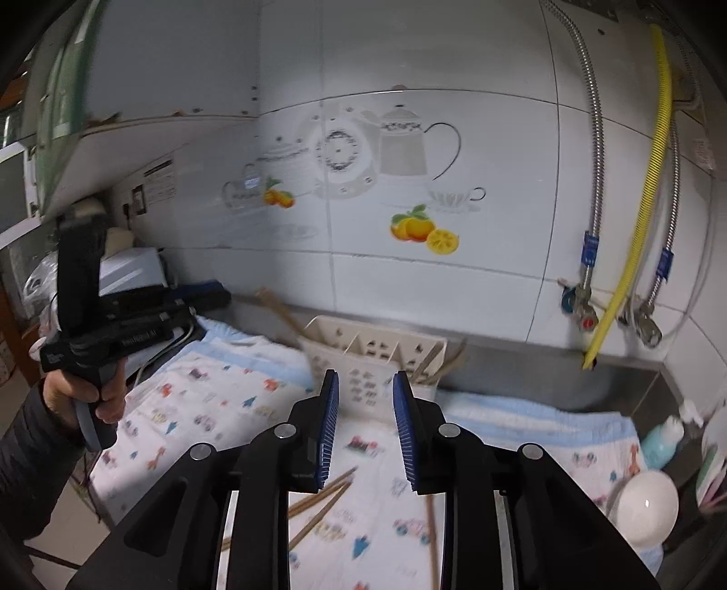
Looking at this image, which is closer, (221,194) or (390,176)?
(390,176)

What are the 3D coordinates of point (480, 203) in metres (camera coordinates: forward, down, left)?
(0.326, -0.139, -0.156)

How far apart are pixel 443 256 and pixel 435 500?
0.334m

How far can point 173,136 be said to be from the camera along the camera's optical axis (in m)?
0.320

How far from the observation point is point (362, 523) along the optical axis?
0.268 meters

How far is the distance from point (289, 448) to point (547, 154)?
1.295ft

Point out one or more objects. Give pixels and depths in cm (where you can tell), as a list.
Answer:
- white bowl (645, 506)
- blue bottle (659, 440)
- white appliance (132, 268): 45.6 cm
- yellow hose (636, 236)
- cream slotted utensil holder (373, 359)

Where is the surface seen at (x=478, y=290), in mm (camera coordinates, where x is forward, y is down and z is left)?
(385, -27, -170)

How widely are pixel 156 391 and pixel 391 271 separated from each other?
53.1 centimetres

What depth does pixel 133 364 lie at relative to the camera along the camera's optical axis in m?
0.481

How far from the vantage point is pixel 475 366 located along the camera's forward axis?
0.418 meters

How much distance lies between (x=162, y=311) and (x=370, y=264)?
31.5cm

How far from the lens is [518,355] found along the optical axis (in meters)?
0.382

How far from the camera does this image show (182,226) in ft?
1.810

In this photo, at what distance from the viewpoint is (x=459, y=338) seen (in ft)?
1.373

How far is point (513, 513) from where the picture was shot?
5.1cm

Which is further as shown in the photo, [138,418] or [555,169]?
[138,418]

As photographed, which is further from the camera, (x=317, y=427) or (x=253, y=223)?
(x=253, y=223)
